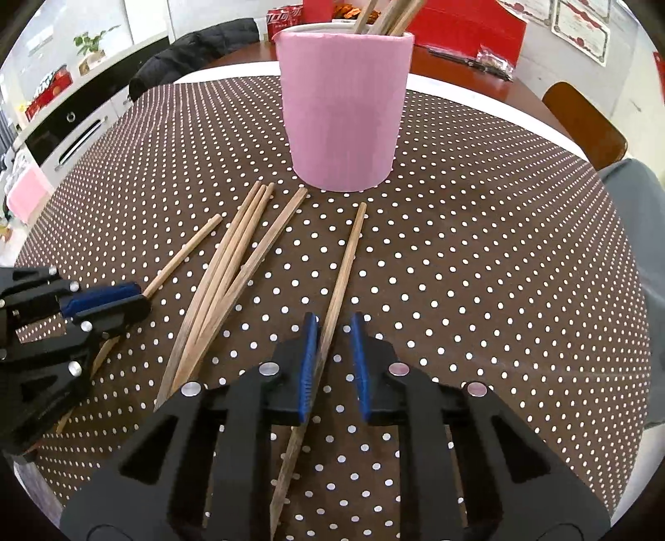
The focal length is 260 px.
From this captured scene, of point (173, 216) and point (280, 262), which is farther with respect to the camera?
point (173, 216)

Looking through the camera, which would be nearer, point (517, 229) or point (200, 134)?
point (517, 229)

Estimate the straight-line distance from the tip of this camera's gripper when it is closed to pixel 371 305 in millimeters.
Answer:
22

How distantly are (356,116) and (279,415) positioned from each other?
0.473 feet

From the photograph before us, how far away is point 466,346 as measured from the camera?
0.120 meters

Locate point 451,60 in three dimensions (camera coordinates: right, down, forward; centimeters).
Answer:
(30.1, -50.2, 46.4)

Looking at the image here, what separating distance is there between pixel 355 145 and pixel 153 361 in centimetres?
18.0

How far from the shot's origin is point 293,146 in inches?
6.67

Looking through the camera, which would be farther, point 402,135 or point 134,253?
point 402,135

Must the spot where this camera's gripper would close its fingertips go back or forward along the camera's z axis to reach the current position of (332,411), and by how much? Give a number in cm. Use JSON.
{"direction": "back", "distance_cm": 2.3}

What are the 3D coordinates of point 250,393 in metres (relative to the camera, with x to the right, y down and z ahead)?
(-0.025, 0.041, 0.066)

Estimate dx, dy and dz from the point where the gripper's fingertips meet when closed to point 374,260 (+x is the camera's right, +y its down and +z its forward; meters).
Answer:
(0.022, -0.034, 0.020)

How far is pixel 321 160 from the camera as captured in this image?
15.9cm

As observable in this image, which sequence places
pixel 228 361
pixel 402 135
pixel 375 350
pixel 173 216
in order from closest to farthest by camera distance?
pixel 375 350, pixel 228 361, pixel 173 216, pixel 402 135

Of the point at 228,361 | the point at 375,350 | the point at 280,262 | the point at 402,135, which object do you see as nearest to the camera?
the point at 375,350

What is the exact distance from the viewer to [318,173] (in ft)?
0.558

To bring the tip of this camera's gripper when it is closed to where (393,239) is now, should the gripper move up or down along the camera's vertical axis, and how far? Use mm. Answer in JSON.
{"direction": "up", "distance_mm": 47}

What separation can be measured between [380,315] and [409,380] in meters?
0.060

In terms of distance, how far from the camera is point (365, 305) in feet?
0.443

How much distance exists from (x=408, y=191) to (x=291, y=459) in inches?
7.28

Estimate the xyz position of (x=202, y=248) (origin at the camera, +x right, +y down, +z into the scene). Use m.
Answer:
(-0.088, -0.005, 0.156)

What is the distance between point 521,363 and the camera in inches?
4.39

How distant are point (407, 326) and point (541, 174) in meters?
0.238

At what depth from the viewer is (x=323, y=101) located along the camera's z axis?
12.2cm

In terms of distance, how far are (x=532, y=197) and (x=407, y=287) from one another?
0.541 feet

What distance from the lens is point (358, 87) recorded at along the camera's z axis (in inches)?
4.45

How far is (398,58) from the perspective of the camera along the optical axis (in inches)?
4.07
